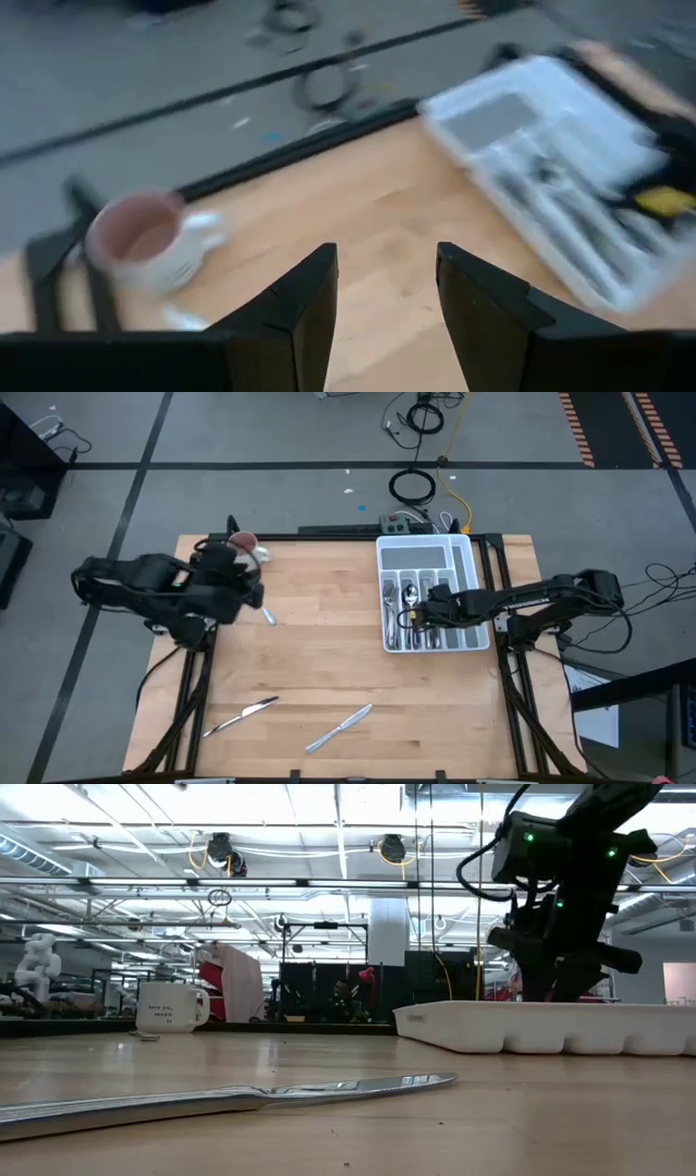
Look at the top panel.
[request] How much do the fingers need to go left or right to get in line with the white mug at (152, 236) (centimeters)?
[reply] left: 26.5 cm
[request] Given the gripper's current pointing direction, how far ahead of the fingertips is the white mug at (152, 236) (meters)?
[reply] 0.309 m
